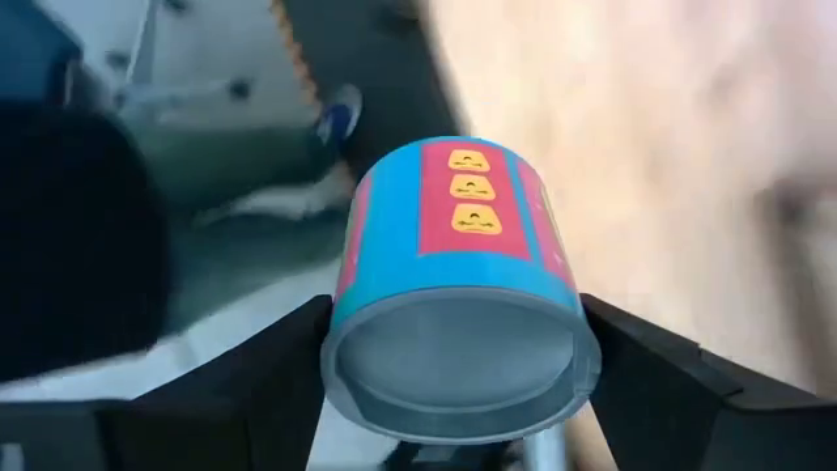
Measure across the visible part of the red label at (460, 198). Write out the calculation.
Real size ≈ 2.1 cm
Edges: (422, 197), (515, 201)
Size in the image = √((515 - 422)² + (201 - 197)²) = 93 px
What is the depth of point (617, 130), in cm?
28.6
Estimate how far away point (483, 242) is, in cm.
8.2
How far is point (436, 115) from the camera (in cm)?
33.3
